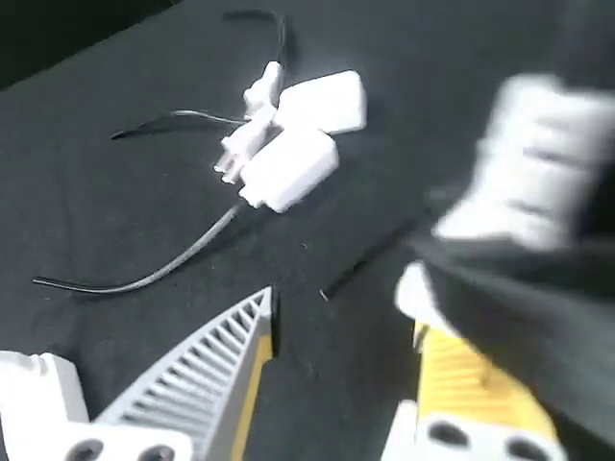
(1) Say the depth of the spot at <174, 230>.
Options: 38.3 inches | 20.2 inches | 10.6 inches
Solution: 10.6 inches
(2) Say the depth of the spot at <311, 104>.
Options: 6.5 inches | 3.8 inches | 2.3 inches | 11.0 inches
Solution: 11.0 inches
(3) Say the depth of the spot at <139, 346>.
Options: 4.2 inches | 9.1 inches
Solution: 9.1 inches
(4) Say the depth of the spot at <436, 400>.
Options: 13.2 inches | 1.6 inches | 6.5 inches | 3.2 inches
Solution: 3.2 inches
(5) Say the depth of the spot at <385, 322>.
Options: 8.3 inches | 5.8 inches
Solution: 8.3 inches
